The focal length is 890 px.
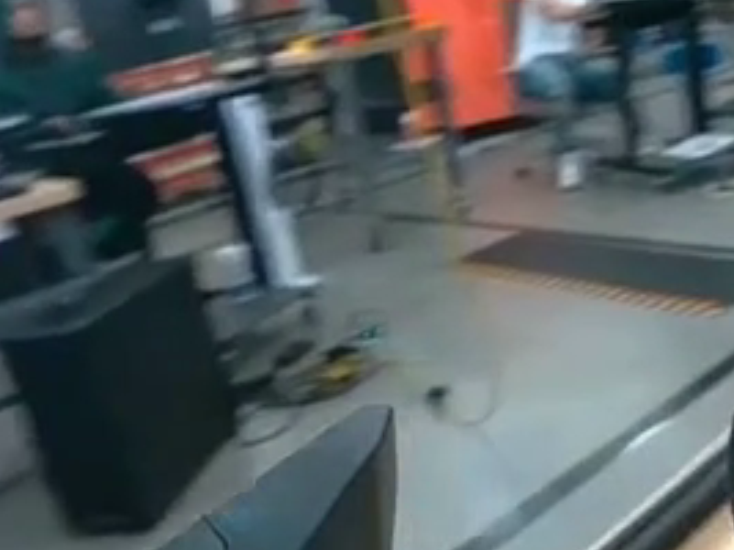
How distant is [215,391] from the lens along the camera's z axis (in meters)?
2.81

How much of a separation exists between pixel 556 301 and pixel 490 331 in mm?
323

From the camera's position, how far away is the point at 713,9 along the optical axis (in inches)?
170.98

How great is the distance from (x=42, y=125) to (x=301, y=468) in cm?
298.9

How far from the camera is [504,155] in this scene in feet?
18.91

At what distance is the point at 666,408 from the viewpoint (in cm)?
239.9

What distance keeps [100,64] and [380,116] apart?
2272mm

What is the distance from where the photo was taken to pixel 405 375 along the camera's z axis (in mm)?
3047

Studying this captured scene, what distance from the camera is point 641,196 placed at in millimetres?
4483

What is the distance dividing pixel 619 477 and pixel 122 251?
2.03 meters

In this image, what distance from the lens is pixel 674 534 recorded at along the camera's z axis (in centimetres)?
45.7

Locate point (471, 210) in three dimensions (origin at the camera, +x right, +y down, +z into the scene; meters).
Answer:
(0.593, -0.359, 4.941)

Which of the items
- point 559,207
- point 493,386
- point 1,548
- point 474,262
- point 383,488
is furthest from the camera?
point 559,207

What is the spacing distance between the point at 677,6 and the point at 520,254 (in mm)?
1469

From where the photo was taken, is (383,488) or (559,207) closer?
(383,488)

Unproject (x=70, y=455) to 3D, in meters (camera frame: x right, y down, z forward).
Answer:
(-0.742, 0.458, 2.359)

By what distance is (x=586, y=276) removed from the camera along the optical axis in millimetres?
3572

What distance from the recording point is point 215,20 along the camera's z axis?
10.753 feet

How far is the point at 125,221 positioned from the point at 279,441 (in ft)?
3.58

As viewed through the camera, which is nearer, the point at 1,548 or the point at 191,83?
the point at 1,548

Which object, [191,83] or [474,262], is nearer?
[191,83]

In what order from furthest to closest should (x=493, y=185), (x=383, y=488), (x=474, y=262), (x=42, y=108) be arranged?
(x=493, y=185)
(x=474, y=262)
(x=42, y=108)
(x=383, y=488)

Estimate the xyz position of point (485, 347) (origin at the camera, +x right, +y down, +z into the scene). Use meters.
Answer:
(0.421, 0.256, 3.100)
